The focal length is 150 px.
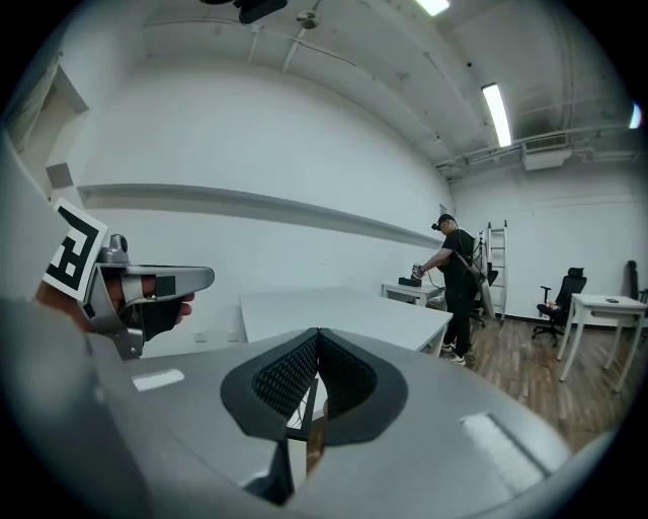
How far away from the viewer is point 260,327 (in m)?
0.541

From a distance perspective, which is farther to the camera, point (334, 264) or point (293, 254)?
point (334, 264)

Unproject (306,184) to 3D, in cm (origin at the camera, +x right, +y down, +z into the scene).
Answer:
(-13.3, -61.7, 118.9)

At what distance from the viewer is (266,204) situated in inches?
45.35

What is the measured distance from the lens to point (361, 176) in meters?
1.466

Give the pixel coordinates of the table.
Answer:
[344, 305]

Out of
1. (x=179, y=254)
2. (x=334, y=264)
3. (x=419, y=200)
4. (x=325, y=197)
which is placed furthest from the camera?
(x=419, y=200)

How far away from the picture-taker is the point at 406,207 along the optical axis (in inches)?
71.74

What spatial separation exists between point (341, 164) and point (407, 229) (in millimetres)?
1150

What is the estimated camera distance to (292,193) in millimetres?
1137

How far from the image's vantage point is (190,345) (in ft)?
2.840

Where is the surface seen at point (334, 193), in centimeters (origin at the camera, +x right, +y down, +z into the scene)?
(11.2, -60.0, 131.6)

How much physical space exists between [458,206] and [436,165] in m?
1.035

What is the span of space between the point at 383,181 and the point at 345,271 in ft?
3.750

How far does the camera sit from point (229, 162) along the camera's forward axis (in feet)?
2.991

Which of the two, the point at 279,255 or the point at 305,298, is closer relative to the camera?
the point at 305,298

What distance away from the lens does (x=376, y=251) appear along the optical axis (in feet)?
5.571

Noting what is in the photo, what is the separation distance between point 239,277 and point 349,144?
1.676 metres
